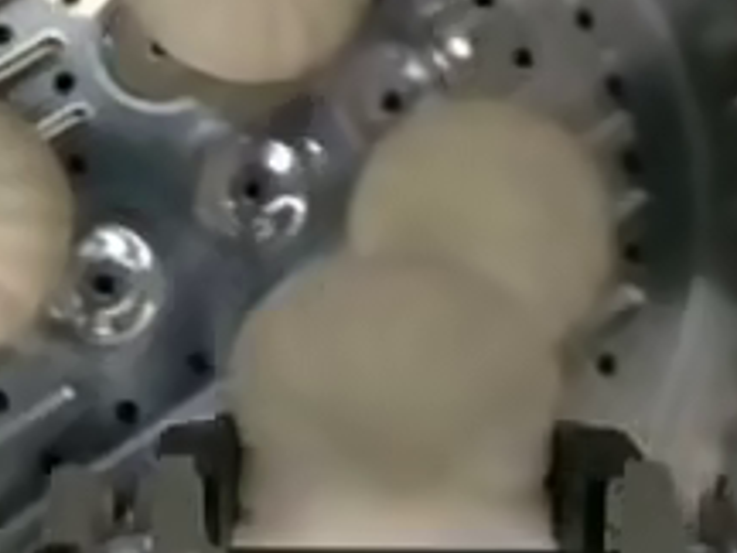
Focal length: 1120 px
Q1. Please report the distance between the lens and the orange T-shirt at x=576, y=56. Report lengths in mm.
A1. No orange T-shirt visible.

